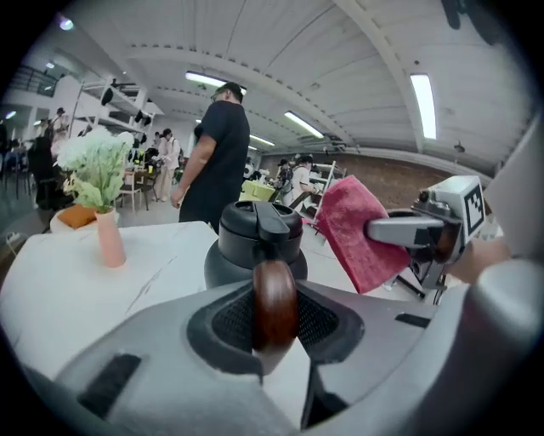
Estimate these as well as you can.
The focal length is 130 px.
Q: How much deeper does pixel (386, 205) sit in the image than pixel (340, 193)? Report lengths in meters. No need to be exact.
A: 2.4 m
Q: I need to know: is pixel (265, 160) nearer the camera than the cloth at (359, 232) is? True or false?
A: false
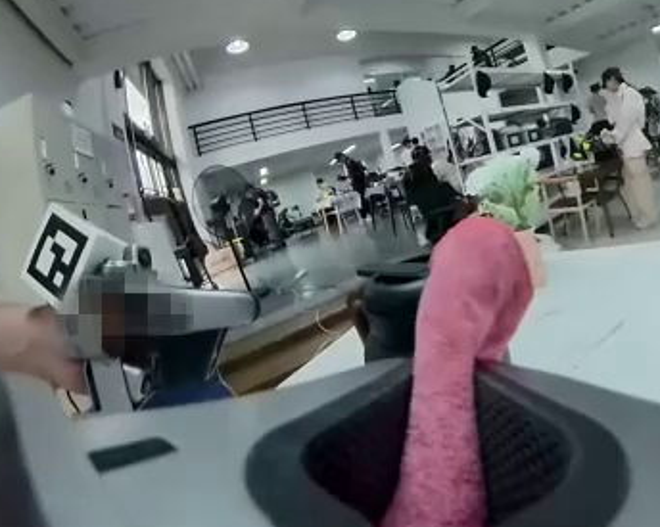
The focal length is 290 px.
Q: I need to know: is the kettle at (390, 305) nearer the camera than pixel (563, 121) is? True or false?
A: true
